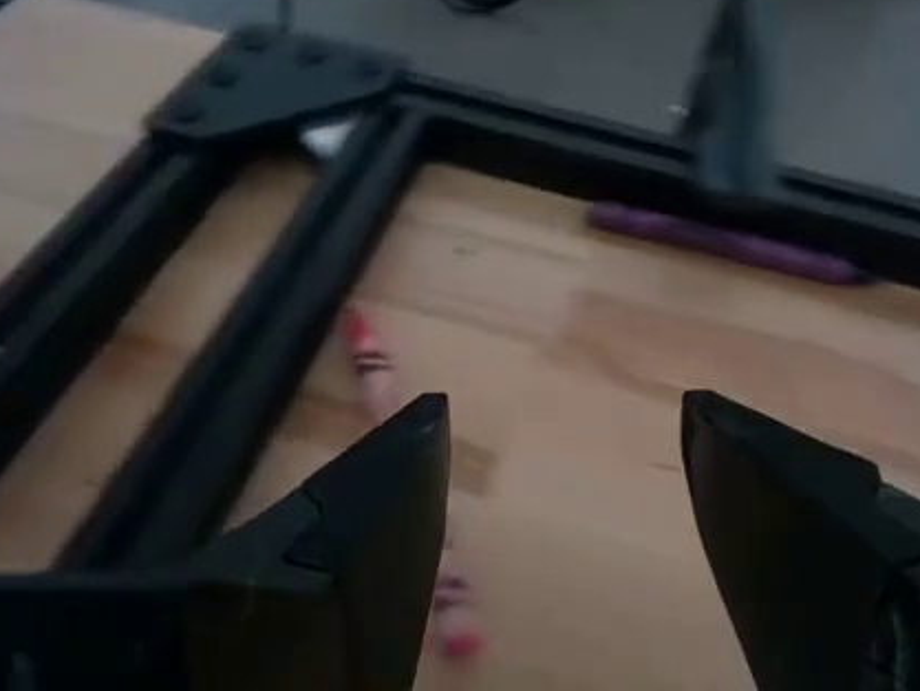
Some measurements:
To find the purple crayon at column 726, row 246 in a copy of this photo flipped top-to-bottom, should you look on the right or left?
right
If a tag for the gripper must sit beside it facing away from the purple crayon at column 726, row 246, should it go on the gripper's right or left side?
left
